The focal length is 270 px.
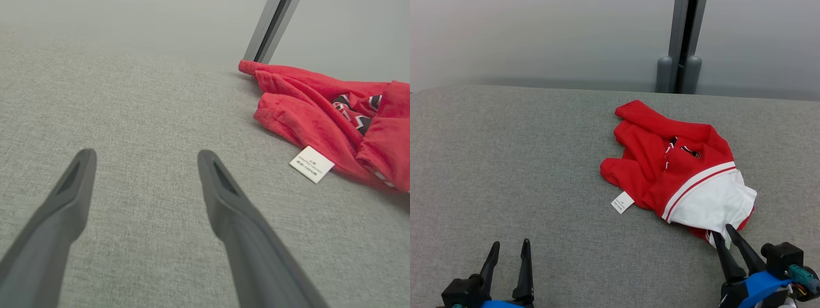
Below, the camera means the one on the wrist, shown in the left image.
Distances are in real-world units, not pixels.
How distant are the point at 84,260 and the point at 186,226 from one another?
0.06 meters

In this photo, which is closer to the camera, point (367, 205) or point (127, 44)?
point (367, 205)

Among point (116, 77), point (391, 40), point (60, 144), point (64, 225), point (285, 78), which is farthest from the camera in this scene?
point (391, 40)

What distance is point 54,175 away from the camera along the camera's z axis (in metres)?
0.17

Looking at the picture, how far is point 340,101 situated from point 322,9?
1.422 ft

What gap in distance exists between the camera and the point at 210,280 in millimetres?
155

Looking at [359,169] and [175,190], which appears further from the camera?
[359,169]

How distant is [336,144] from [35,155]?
24.9 cm

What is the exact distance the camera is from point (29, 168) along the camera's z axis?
0.17 meters

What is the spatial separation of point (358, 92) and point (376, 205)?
0.16m

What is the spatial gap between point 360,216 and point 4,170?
25.9 centimetres

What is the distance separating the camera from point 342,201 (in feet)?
0.78

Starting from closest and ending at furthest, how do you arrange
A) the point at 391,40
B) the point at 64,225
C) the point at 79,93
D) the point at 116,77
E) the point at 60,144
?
1. the point at 64,225
2. the point at 60,144
3. the point at 79,93
4. the point at 116,77
5. the point at 391,40

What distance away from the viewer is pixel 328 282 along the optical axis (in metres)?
0.18

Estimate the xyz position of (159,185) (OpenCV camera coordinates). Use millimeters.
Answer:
(-32, 22, 188)

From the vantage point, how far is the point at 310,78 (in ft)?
1.17

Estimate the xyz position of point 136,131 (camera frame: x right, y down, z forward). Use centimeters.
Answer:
(-5.8, -1.9, 22.3)

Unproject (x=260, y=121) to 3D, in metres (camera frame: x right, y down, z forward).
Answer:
(0.052, -0.032, 0.276)

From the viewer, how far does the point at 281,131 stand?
0.27 meters

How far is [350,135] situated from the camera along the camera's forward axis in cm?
28.9

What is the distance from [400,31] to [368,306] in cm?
75.5

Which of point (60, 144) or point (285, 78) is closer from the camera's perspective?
point (60, 144)

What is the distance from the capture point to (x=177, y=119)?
253 mm
